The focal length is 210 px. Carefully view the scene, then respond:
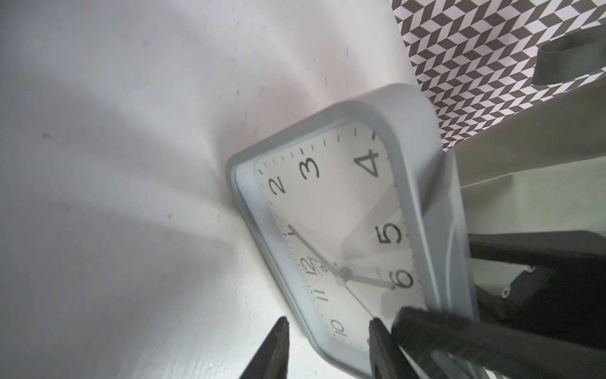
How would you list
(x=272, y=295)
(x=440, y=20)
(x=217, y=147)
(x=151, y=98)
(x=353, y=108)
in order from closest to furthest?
(x=353, y=108) → (x=151, y=98) → (x=217, y=147) → (x=272, y=295) → (x=440, y=20)

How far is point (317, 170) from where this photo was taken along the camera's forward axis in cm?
9.2

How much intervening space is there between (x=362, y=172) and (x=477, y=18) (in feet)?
1.727

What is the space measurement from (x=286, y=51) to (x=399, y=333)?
18.6cm

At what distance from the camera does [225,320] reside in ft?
0.390

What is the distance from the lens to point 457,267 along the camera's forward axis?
0.247ft

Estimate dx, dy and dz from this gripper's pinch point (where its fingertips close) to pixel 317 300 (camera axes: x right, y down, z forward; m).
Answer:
(0.003, 0.012, 0.041)

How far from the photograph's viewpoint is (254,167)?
0.357ft

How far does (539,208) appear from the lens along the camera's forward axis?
0.898 feet

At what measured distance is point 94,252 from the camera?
0.081 m

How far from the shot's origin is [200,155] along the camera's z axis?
0.111m

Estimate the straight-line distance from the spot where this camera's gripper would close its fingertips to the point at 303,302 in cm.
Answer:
4.8

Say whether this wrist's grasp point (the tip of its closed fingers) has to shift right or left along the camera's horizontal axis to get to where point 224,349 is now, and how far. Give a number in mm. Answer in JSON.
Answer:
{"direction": "left", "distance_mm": 49}

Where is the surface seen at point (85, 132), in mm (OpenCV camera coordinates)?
(-84, -22, 78)

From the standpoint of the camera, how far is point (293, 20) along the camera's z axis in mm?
177

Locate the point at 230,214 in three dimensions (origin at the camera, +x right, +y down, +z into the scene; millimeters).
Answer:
(-49, 10, 126)

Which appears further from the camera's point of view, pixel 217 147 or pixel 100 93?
pixel 217 147

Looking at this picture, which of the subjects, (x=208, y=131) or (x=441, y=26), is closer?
(x=208, y=131)

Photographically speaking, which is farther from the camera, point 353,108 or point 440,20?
point 440,20

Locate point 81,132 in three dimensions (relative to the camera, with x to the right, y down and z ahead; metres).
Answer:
(-0.085, -0.022, 0.078)

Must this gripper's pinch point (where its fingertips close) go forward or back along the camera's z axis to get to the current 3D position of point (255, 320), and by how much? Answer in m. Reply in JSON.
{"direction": "forward", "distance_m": 0.038}

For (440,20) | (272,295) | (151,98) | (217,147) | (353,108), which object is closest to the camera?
(353,108)

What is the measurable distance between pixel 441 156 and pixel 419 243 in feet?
0.111

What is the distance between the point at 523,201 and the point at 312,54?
1.031 feet

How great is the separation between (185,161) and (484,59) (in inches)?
24.42

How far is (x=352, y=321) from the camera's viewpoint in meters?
0.126

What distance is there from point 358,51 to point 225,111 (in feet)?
0.787
